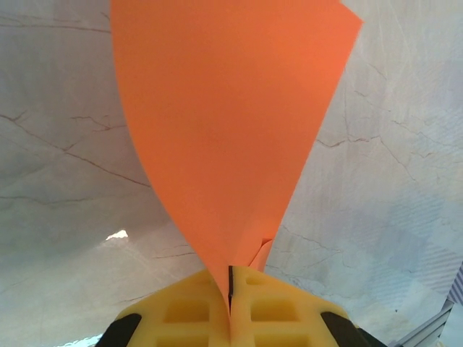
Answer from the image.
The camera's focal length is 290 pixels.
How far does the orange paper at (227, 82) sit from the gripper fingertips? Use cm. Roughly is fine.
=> About 7 cm.
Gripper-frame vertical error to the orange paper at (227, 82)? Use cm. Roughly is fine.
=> Up 6 cm.
